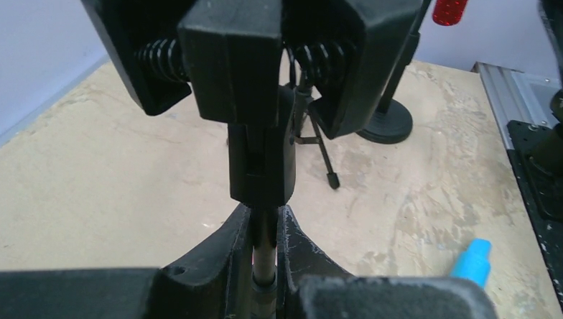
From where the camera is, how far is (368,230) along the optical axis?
369mm

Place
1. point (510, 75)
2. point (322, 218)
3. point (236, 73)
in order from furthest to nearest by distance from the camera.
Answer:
1. point (510, 75)
2. point (322, 218)
3. point (236, 73)

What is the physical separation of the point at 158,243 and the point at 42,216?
139 mm

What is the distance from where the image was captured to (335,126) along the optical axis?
70mm

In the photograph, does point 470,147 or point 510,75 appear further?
point 510,75

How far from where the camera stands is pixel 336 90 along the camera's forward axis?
0.216 ft

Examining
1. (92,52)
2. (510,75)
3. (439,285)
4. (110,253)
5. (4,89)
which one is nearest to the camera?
(439,285)

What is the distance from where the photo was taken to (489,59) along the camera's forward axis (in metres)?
0.654

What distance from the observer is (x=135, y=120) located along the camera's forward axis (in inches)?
18.20

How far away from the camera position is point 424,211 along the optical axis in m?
0.395

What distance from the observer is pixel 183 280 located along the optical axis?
6.5 cm

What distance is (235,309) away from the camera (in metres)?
0.081

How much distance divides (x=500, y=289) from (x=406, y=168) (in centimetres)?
18.0

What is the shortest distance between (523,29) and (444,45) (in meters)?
0.139

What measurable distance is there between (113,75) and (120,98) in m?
0.072

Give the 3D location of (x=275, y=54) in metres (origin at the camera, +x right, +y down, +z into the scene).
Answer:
(-0.001, -0.018, 0.054)

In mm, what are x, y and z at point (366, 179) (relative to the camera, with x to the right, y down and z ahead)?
(117, 28, 423)

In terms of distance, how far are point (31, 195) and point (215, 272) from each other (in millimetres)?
404

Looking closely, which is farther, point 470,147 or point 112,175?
point 470,147

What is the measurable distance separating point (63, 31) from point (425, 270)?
2.067ft

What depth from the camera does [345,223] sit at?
1.223 feet

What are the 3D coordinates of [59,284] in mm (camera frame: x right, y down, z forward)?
(-24, 13, 32)

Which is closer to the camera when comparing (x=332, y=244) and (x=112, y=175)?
(x=332, y=244)
